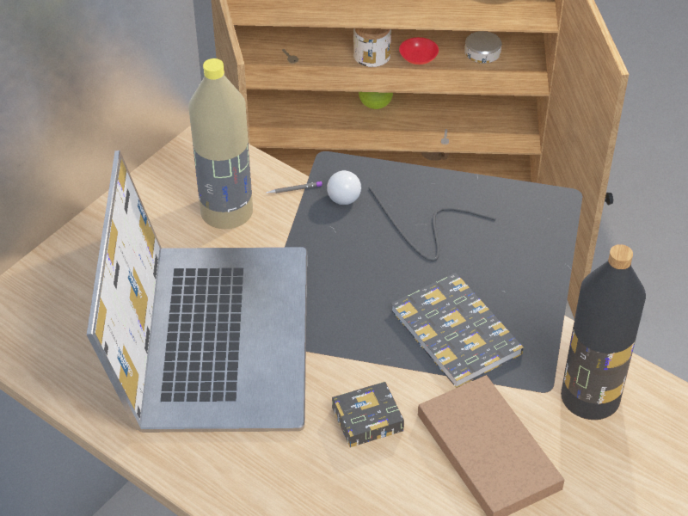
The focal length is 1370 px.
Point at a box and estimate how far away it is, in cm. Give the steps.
Location: (490, 448)
Edge pixels: (451, 390), (530, 504)
Span in the image = √((530 − 451)² + (504 − 390)²) = 139 px
True span ≈ 20.8 cm
Depth = focal length × true span / span in the image = 1370 × 20.8 / 139 = 205.0 cm
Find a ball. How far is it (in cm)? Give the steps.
Location: (344, 187)
Edge pixels: (327, 187), (360, 187)
Span in the image = 360 − 327 = 33 px
True span ≈ 5.5 cm
Depth = focal length × true span / span in the image = 1370 × 5.5 / 33 = 228.3 cm
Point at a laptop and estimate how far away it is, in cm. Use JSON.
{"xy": [197, 327], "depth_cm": 209.8}
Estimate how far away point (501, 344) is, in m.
2.07
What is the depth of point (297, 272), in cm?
217.6
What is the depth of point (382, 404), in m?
1.98
